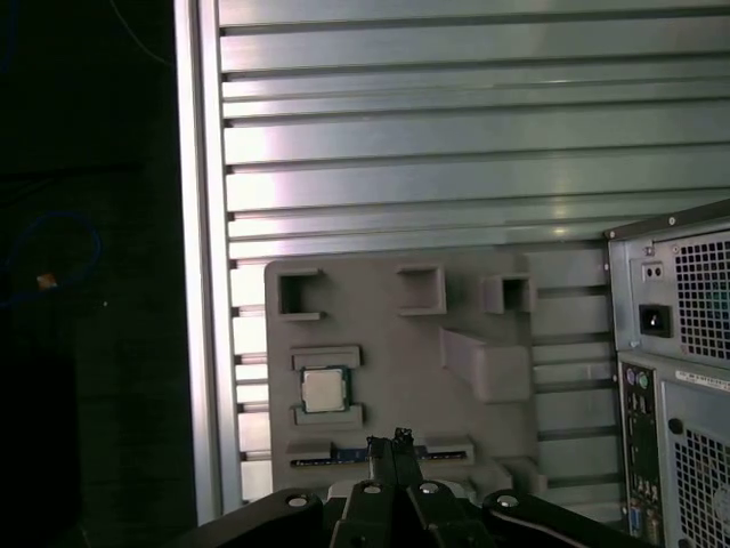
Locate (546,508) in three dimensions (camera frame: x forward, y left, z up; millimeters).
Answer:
(102, -41, -52)

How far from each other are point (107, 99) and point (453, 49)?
3.891 feet

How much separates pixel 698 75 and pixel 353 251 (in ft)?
1.115

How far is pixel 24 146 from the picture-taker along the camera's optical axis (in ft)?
3.986

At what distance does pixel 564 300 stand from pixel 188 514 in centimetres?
120.1

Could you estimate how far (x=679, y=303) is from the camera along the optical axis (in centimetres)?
31.6

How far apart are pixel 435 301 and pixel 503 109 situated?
18.1 centimetres

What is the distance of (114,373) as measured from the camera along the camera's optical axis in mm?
1200

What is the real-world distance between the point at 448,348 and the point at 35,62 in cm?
146.1

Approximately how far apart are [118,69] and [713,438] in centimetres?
147.5

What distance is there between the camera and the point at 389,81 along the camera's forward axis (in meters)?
0.384

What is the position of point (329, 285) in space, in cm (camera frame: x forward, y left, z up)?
(37.2, 3.0, -0.5)

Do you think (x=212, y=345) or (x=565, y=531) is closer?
(x=565, y=531)

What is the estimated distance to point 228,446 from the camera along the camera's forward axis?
372 millimetres

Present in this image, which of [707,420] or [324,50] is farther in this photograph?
[324,50]

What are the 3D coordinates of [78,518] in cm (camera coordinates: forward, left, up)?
(118.2, 76.1, -63.4)

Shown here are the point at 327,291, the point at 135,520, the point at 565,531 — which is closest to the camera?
the point at 565,531

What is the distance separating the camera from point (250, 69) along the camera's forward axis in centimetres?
38.2

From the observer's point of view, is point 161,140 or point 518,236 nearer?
point 518,236

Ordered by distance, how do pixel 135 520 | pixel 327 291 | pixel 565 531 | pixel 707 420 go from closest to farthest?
1. pixel 565 531
2. pixel 707 420
3. pixel 327 291
4. pixel 135 520

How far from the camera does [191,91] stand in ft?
1.244

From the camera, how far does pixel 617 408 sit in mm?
379

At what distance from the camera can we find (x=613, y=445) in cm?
37.8
